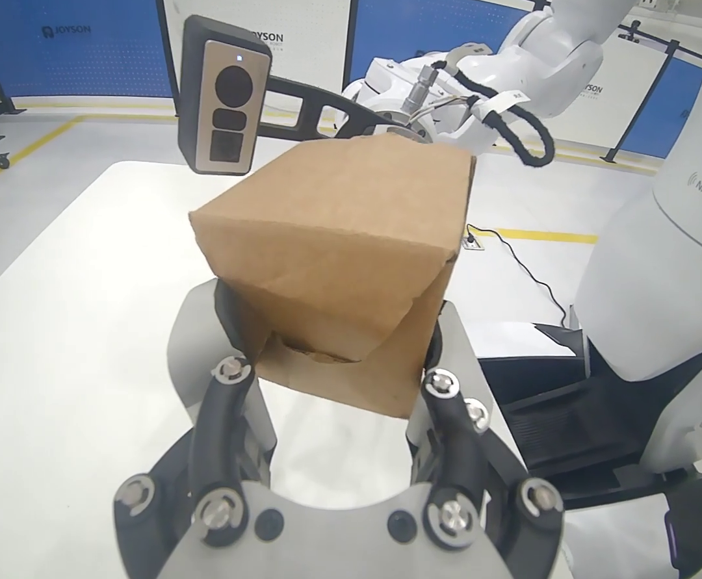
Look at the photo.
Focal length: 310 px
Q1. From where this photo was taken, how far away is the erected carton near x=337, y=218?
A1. 86 millimetres

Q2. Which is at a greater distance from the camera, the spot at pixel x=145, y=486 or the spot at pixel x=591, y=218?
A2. the spot at pixel x=591, y=218

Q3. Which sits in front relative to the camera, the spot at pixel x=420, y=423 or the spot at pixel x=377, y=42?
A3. the spot at pixel x=420, y=423

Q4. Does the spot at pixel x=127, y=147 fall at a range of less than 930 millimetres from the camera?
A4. nope

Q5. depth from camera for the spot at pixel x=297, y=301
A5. 94 millimetres

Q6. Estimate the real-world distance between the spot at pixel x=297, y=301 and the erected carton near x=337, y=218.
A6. 27 millimetres

